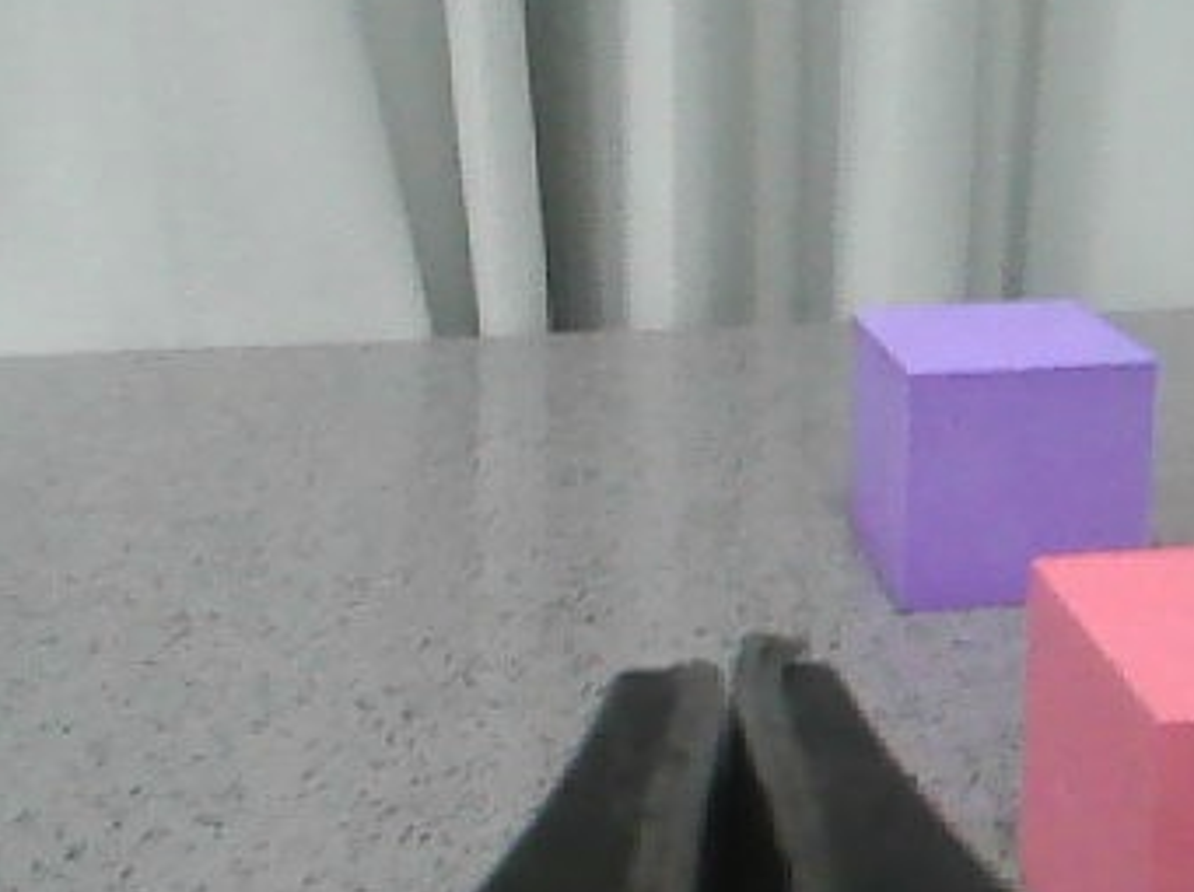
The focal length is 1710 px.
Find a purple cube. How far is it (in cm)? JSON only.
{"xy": [1003, 439], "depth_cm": 40.3}
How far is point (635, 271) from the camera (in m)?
0.679
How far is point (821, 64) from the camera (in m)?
0.675
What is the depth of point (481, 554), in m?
0.451
